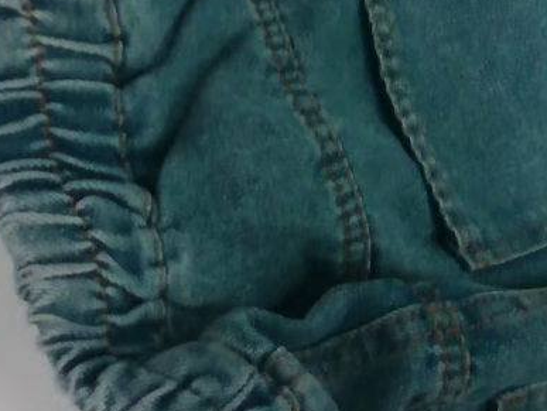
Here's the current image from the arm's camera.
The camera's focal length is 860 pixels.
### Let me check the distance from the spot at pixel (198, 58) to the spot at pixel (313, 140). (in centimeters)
3.7

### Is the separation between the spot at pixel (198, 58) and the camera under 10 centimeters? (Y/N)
N

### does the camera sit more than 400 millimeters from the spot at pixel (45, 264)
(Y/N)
N

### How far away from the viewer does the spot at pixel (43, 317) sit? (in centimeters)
19.3

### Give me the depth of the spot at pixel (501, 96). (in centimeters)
27.7

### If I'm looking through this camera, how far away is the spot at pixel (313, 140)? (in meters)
0.227

